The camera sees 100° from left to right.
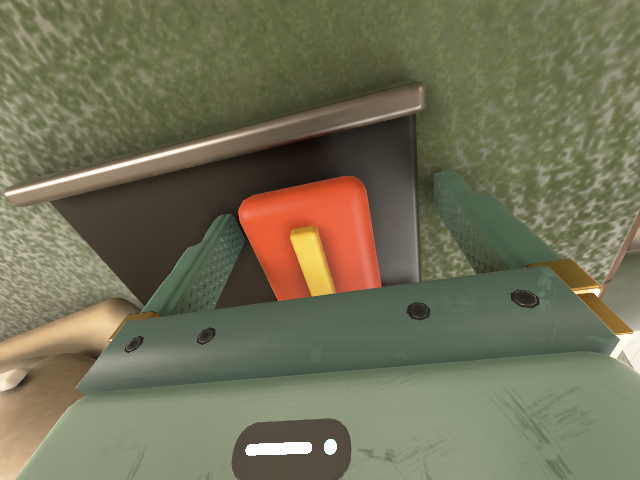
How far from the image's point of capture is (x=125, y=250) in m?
0.183

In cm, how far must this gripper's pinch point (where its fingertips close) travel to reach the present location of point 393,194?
3.6

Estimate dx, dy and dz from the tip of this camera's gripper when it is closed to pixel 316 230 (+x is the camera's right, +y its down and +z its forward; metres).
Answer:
(-0.007, 0.013, -0.034)

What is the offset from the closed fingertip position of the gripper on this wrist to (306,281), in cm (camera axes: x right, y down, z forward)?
(-1.3, 3.7, -2.0)

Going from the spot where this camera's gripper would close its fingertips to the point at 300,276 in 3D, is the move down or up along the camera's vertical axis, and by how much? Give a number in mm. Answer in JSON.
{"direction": "down", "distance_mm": 36}

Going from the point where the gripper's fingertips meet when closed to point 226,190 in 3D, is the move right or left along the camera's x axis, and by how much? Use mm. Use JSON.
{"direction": "left", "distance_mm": 59}

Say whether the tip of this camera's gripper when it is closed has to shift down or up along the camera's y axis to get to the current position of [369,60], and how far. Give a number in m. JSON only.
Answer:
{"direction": "up", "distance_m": 0.060}

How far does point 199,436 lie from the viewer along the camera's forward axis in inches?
1.84

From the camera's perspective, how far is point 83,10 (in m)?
0.111

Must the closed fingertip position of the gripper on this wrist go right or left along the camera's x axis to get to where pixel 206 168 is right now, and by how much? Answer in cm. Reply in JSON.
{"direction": "left", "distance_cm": 6.7}

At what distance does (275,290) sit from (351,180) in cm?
7.2

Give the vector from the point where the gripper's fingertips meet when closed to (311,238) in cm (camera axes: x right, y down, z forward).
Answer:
(-1.0, 1.6, -3.6)

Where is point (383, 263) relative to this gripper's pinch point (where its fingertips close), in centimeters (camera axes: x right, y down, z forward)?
(3.6, 3.3, 2.7)

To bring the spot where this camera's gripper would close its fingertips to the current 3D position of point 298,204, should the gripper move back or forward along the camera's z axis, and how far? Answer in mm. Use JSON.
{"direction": "back", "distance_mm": 37}

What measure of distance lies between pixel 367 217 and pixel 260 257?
0.055m

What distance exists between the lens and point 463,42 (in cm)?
11.1

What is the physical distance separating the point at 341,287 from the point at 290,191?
0.057m

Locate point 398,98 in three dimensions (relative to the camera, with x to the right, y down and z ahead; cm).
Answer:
(3.1, -5.7, 10.8)

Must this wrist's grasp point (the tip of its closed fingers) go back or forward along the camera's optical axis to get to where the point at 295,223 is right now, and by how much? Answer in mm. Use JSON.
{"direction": "back", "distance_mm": 33}

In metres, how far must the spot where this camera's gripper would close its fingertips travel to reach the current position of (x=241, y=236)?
0.055
